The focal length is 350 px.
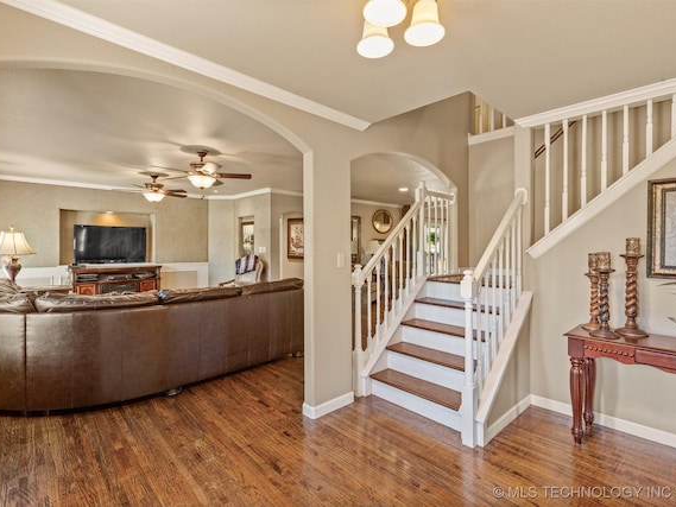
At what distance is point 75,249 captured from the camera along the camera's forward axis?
6487mm

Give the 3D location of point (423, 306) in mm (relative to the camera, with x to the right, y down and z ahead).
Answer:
(834, 523, 3475)

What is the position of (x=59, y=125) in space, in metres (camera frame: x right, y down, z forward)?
(-2.77, -1.28, 3.45)

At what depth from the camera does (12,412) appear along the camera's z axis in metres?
2.75

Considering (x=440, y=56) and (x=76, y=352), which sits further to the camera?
(x=76, y=352)

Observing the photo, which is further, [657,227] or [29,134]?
[29,134]

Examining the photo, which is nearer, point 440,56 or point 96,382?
point 440,56

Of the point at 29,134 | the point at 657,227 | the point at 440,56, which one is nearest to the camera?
the point at 440,56

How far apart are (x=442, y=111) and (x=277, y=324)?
308 centimetres

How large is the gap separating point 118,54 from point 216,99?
1.93 ft

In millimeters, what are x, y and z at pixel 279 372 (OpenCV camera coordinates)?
(-618, 1254, 3714)

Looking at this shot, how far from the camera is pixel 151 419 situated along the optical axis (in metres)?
2.69

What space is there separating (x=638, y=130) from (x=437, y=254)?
1952 millimetres

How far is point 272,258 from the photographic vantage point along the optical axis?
7260 millimetres

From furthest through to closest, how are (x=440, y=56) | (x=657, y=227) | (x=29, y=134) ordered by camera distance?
(x=29, y=134) → (x=657, y=227) → (x=440, y=56)

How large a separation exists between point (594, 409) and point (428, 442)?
1.36 metres

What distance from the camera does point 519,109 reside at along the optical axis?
2.82 m

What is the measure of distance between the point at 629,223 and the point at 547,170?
28.3 inches

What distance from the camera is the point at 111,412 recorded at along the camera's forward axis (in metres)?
2.80

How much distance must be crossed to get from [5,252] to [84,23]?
14.1 feet

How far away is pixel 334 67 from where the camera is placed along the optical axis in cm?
214

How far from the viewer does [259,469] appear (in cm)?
210

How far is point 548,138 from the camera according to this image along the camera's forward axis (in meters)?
2.94
